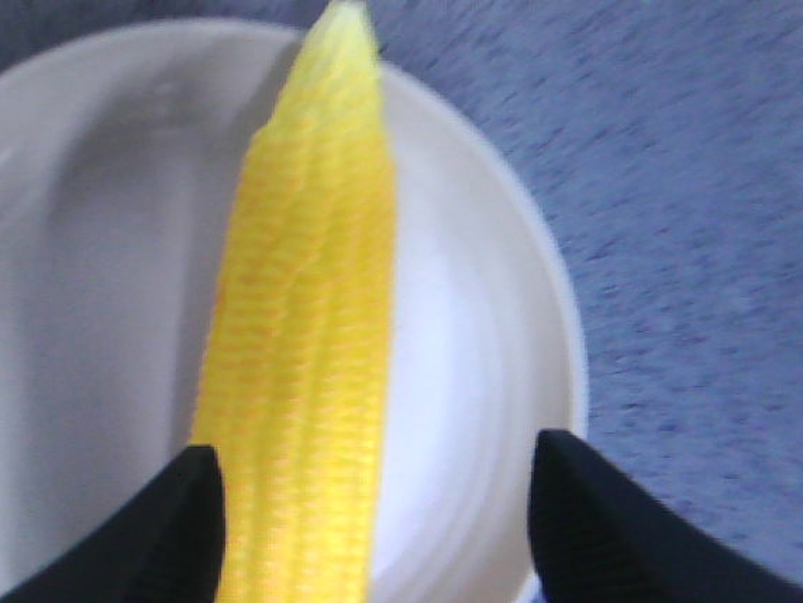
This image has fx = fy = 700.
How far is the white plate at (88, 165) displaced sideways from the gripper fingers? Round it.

3 inches left

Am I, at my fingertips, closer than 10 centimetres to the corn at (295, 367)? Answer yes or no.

Yes

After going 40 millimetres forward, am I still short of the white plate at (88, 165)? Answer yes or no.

Yes

